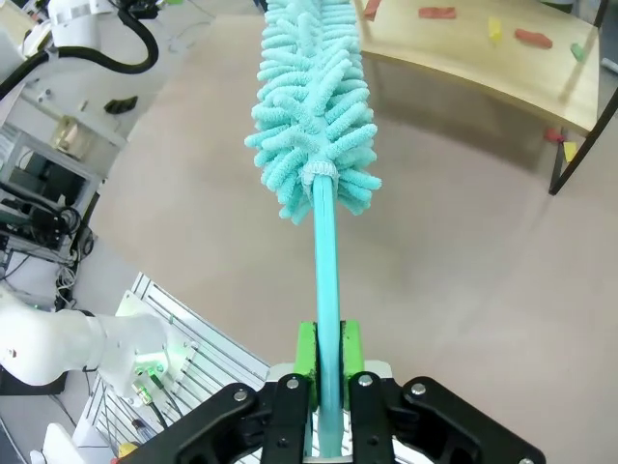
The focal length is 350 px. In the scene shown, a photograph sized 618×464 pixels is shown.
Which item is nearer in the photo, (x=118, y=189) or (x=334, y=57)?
(x=334, y=57)

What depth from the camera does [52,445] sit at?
644 millimetres

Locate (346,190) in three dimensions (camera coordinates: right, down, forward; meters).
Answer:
(0.023, -0.025, 0.171)

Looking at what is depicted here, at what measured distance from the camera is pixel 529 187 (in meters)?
0.391

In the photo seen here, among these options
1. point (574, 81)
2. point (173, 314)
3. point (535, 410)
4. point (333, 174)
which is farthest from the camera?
point (173, 314)

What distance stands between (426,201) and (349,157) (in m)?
0.327

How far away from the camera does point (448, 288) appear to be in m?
0.413

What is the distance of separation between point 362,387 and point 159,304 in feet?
2.216

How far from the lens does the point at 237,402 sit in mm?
92

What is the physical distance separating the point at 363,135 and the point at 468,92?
417mm

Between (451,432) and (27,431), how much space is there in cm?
287.6

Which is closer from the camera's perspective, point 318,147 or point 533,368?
point 318,147

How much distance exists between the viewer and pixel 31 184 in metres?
1.718

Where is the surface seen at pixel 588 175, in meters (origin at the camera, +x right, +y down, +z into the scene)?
(0.391, -0.089, 0.354)

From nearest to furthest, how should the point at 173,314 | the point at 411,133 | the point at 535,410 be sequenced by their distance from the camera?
1. the point at 535,410
2. the point at 411,133
3. the point at 173,314

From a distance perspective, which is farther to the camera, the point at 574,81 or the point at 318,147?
the point at 574,81

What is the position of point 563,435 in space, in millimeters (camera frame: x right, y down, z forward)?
(327, 240, 295)

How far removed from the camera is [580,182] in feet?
1.178

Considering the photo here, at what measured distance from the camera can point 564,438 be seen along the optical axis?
0.962 feet

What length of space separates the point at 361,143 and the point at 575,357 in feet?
1.286

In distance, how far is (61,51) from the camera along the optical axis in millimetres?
471

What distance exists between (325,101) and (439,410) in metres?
0.138

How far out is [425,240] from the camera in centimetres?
44.0
